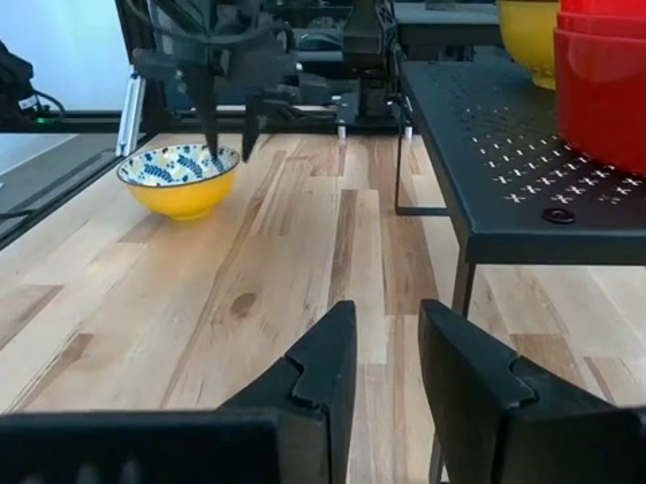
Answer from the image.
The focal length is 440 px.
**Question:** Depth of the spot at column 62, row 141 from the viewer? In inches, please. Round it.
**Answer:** Seen from the camera, the spot at column 62, row 141 lies at a depth of 32 inches.

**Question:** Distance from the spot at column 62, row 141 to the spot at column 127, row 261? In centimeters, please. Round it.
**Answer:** In the real scene, the spot at column 127, row 261 and the spot at column 62, row 141 are separated by 54 centimeters, point to point.

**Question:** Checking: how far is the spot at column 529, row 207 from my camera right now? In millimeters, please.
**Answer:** Measured from the camera, the spot at column 529, row 207 is 137 millimeters away.

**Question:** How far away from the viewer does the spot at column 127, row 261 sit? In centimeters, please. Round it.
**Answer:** The spot at column 127, row 261 lies at roughly 41 centimeters from the camera.

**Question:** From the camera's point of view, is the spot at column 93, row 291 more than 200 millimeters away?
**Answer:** yes

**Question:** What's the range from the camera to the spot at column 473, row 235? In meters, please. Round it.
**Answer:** The spot at column 473, row 235 has a depth from the camera of 0.13 meters.

